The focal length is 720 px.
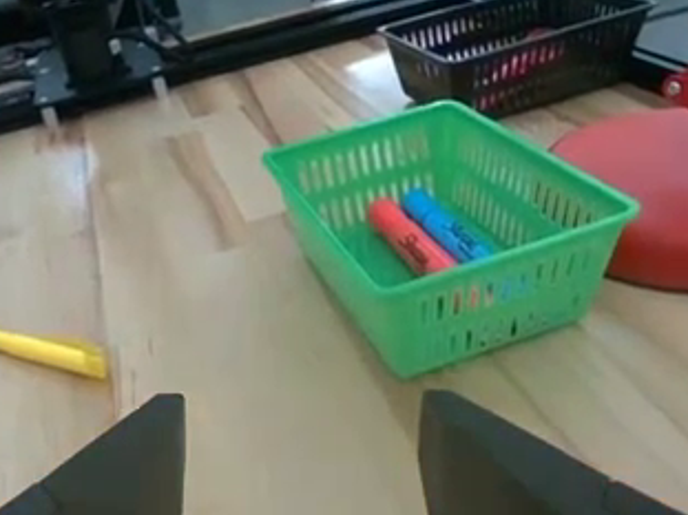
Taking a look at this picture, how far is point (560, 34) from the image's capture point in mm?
506

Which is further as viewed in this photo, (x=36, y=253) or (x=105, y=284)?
(x=36, y=253)

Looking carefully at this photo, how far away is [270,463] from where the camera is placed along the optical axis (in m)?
0.275

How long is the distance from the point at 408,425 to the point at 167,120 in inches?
16.73

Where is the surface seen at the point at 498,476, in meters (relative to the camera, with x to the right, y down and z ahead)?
(0.017, 0.025, 0.082)

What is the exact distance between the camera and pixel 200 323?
36.0cm

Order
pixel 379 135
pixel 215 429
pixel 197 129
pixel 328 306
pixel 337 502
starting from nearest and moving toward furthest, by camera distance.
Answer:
pixel 337 502
pixel 215 429
pixel 328 306
pixel 379 135
pixel 197 129

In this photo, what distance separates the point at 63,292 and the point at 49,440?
0.125 meters

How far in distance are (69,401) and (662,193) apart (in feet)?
0.974

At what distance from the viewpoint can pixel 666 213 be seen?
0.349m

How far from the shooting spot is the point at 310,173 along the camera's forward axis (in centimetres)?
39.5

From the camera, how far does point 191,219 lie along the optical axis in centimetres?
45.8

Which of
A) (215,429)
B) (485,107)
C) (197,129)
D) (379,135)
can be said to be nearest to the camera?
(215,429)

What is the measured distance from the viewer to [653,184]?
370 millimetres

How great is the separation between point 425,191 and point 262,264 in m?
0.101

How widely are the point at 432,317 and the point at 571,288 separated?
6.4cm

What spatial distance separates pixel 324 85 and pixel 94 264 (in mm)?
299

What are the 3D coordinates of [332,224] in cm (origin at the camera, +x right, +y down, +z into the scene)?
(-0.8, -1.8, 40.6)

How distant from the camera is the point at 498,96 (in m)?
0.514

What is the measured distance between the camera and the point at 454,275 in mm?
272

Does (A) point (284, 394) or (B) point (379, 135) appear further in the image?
(B) point (379, 135)

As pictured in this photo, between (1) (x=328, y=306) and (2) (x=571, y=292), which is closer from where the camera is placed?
(2) (x=571, y=292)

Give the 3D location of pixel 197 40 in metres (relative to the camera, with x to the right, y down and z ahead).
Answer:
(-0.155, -0.228, 0.752)
